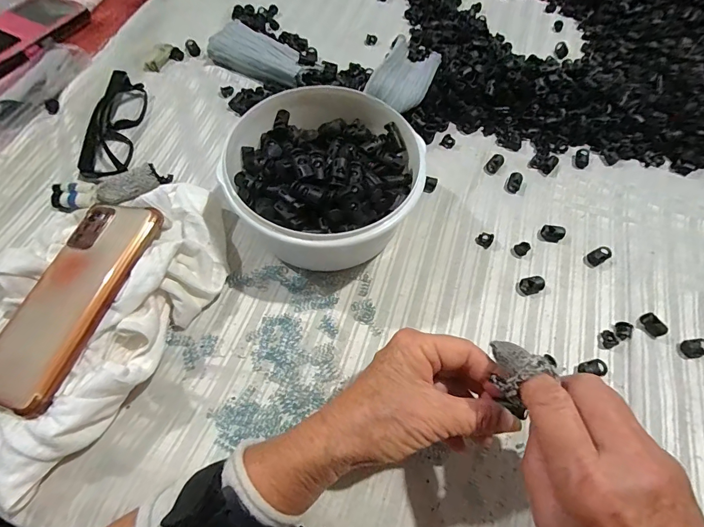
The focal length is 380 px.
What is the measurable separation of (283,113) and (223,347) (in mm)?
210

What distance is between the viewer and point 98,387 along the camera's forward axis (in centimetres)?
24.9

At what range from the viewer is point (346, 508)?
0.252 meters

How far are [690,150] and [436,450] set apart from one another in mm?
424

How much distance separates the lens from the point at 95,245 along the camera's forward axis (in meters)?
0.301

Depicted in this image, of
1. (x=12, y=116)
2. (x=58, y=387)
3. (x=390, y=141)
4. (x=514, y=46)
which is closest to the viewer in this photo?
(x=58, y=387)

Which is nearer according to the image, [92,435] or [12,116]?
[92,435]

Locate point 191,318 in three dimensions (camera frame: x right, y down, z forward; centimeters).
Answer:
(-13.0, 4.5, 30.9)

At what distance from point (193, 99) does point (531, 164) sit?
0.382 meters

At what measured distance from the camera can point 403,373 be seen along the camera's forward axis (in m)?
0.221

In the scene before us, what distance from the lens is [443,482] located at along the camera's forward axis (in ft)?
0.872

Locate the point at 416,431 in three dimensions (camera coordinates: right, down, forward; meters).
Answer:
(0.036, 0.093, 0.207)

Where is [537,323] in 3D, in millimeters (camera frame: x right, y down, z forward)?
(163, 53, 326)

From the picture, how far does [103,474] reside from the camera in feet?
0.839

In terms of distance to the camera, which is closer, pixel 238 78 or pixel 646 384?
pixel 646 384

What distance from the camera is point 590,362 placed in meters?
0.306

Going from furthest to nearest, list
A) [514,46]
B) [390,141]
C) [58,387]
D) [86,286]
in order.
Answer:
1. [514,46]
2. [390,141]
3. [86,286]
4. [58,387]

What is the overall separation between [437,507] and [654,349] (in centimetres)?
22.5

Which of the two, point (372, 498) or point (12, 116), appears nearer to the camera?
point (372, 498)

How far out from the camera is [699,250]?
14.28 inches

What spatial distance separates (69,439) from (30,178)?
0.868 feet

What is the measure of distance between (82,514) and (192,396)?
9.2 centimetres

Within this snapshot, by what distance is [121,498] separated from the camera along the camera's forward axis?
0.823 feet
